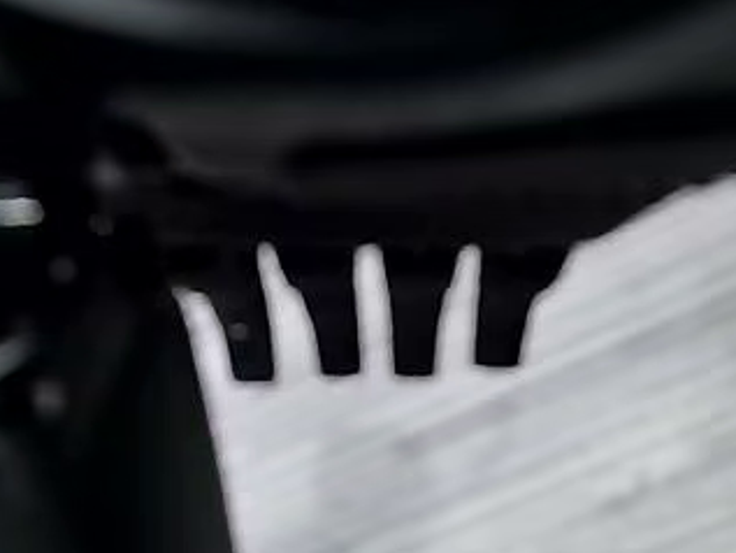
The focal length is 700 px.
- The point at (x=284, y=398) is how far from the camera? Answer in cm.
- Looks like 70.5 centimeters.
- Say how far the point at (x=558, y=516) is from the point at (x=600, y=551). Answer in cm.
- Around 4.4 centimeters, point to point.
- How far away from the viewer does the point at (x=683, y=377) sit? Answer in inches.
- Maybe 22.5 inches.
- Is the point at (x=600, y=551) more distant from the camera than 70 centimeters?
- no
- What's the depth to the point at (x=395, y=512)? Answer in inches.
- The point at (x=395, y=512) sits about 24.5 inches away.
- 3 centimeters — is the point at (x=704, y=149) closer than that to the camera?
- no
